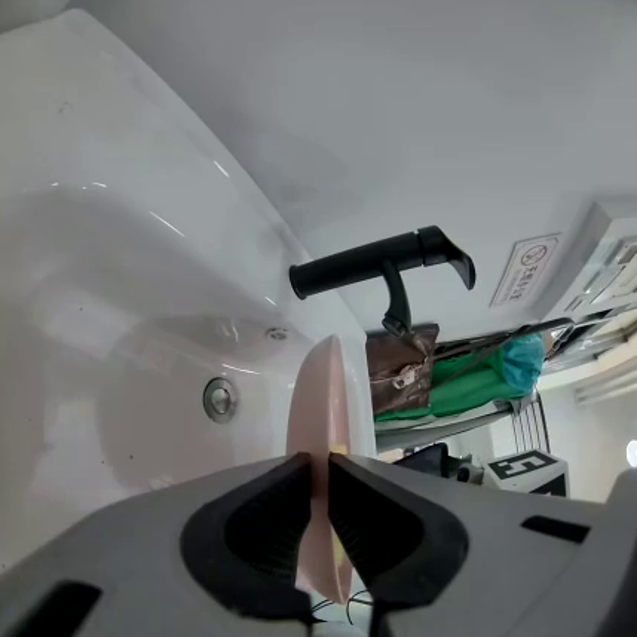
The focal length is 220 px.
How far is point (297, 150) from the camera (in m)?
0.201
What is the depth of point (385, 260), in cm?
22.6
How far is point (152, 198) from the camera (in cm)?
11.2
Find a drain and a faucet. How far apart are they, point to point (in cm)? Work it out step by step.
Drain: at (221, 400), depth ≈ 28.7 cm
Faucet: at (388, 266), depth ≈ 22.4 cm
Gap in the image plane ≈ 25.8 cm
Depth gap = 28.7 - 22.4 = 6.3 cm
Straight-line distance = sqrt(gap in the image plane^2 + depth gap^2) = sqrt(25.8^2 + 6.3^2) = 26.6 cm
